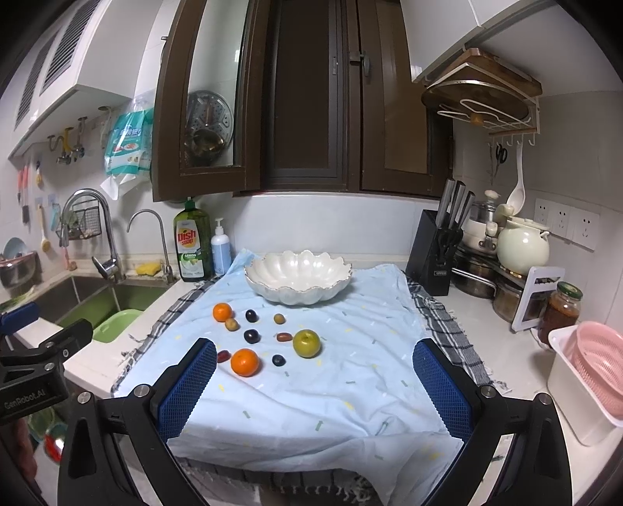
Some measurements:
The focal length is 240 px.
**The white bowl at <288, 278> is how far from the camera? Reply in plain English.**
I'd estimate 710 mm.

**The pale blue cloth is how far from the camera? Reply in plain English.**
I'd estimate 281 mm.

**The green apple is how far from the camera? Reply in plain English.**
I'd estimate 385 mm.

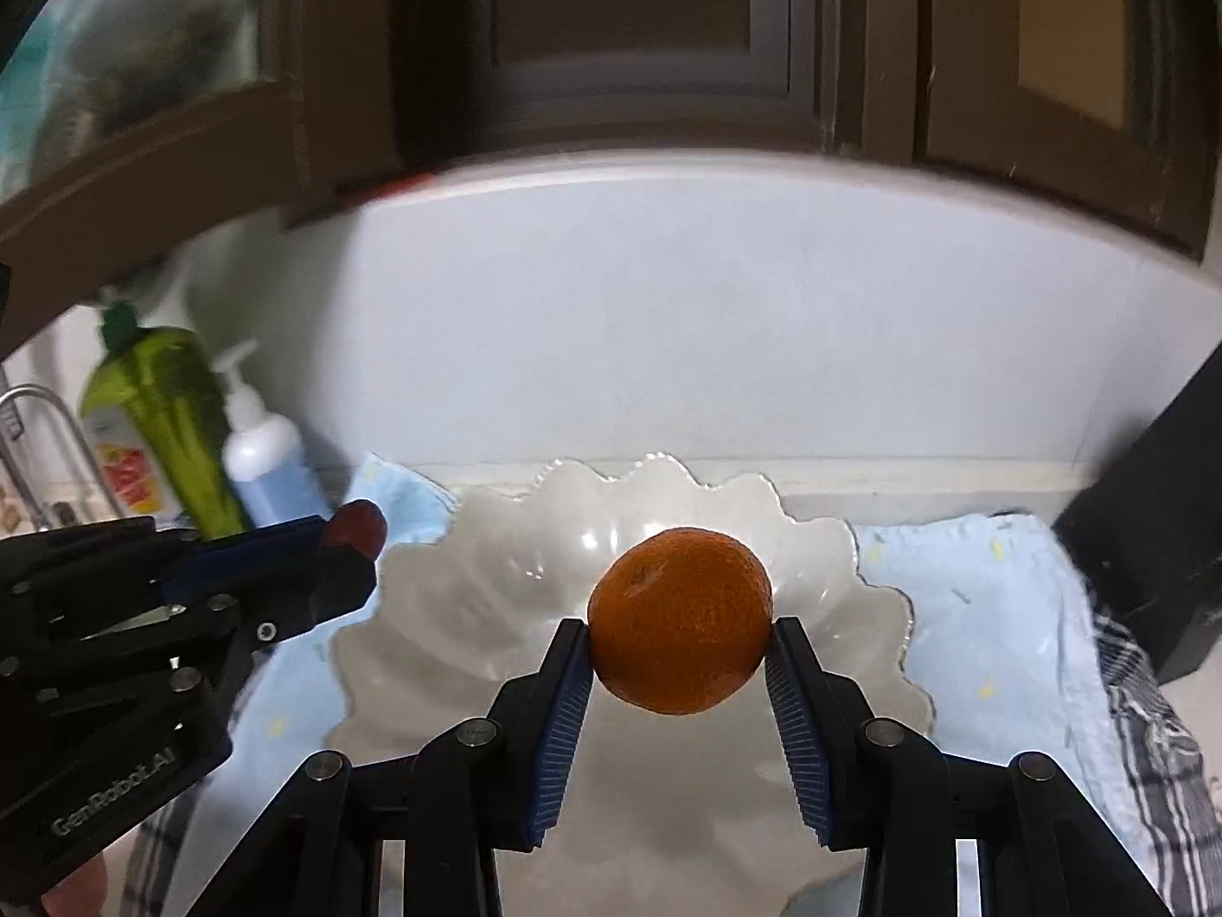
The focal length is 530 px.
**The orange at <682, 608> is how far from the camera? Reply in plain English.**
I'd estimate 109 mm.

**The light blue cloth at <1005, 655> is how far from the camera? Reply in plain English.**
I'd estimate 283 mm.

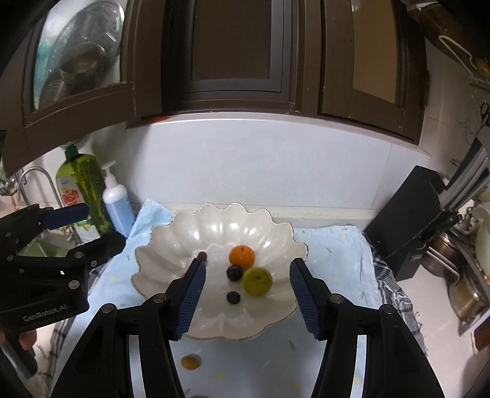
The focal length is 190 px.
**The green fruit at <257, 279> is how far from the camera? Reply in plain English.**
I'd estimate 270 mm.

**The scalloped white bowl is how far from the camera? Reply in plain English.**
I'd estimate 392 mm.

